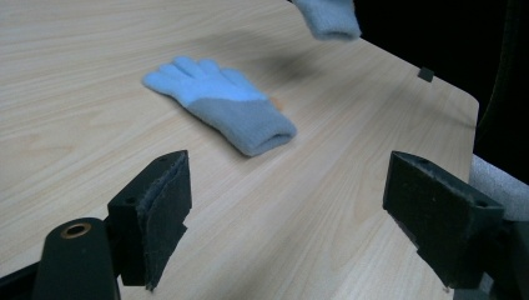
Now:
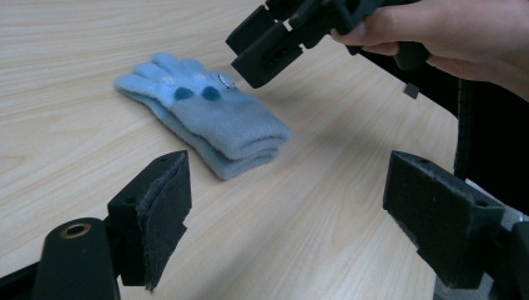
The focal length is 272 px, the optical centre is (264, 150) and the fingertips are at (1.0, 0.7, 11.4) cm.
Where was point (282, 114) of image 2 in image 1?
[298, 101]
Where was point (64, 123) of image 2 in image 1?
[102, 117]
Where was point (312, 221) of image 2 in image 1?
[333, 196]
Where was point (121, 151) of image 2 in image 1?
[154, 139]
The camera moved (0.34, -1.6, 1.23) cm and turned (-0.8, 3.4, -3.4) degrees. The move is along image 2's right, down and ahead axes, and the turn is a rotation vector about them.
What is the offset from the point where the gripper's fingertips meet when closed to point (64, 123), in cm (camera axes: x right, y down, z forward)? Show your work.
In image 1: (102, 117)
Lens distortion: small
With the camera's turn undone = (102, 117) rotated by (0.8, -3.4, 3.4) degrees = (81, 101)
Disparity in y = 101 - 123 = -22 px
Pixels from centre = 101 - 150 = -49 px
Depth = (focal length × move down - pixels from centre × move ahead) / disparity = (272 × (-1.6) - (-49) × 1.23) / (-22) = (-435.2 - (-60.27)) / (-22) = -374.93 / (-22) = 17.0 cm
Right of the camera ≈ -12.7 cm
Down from the camera ≈ -1.7 cm
Offset = (right, down, depth) - fingertips = (-12.7, -1.7, 17.0) - (1.0, 0.7, 11.4) = (-13.7, -2.4, 5.6) cm
Would the fingertips close on that exact spot? no
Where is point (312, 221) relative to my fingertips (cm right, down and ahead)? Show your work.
In image 1: (333, 196)
Lens distortion: small
With the camera's turn undone = (333, 196) rotated by (0.8, -3.4, 3.4) degrees = (313, 195)
Disparity in y = 195 - 221 = -26 px
Pixels from centre = 195 - 150 = 45 px
Depth = (focal length × move down - pixels from centre × move ahead) / disparity = (272 × (-1.6) - 45 × 1.23) / (-26) = (-435.2 - 55.35) / (-26) = -490.55 / (-26) = 18.9 cm
Right of the camera = (x - centre x) × depth / focal length = (312 - 264) × 18.9 / 272 = 3.3 cm
Down from the camera = (y - centre y) × depth / focal length = (221 - 150) × 18.9 / 272 = 4.9 cm
Offset = (right, down, depth) - fingertips = (3.3, 4.9, 18.9) - (1.0, 0.7, 11.4) = (2.3, 4.2, 7.5) cm
Would the fingertips close on that exact spot? no
